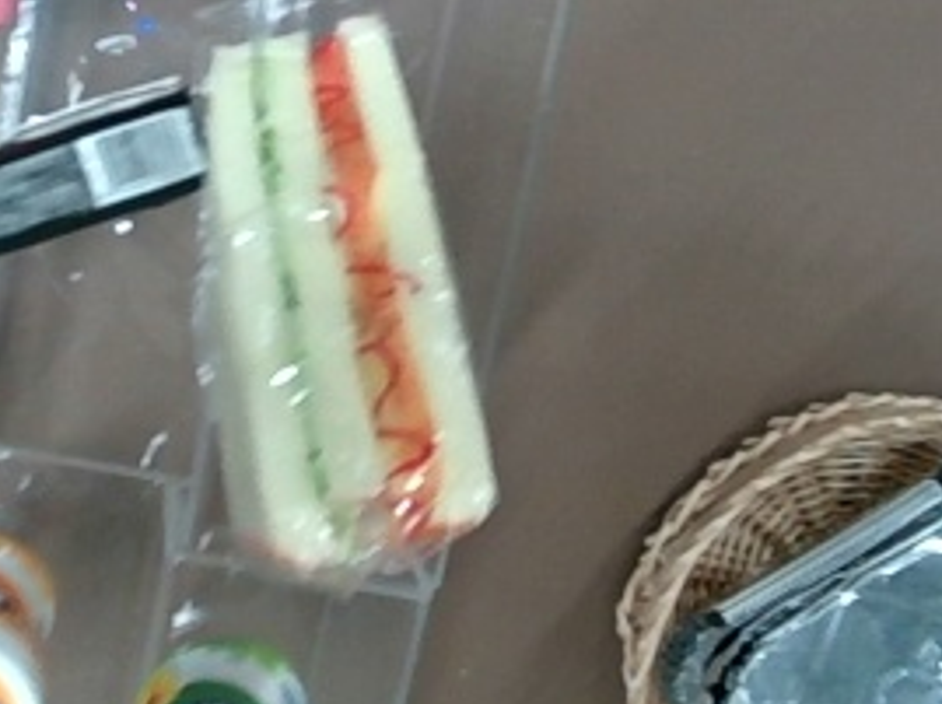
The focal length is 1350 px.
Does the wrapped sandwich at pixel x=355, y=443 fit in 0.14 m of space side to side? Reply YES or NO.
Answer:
YES
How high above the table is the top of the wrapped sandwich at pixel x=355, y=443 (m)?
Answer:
It reaches 0.254 m.
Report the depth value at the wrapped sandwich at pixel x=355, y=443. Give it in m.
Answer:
That's 0.293 m.
